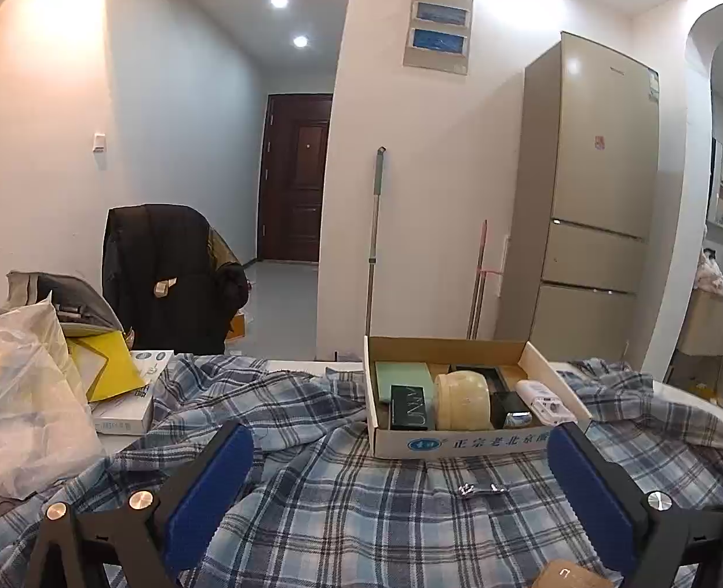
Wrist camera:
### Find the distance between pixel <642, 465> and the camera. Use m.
around 0.27 metres

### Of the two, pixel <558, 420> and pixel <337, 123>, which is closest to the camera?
pixel <558, 420>

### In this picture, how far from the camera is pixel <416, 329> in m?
around 1.83 metres

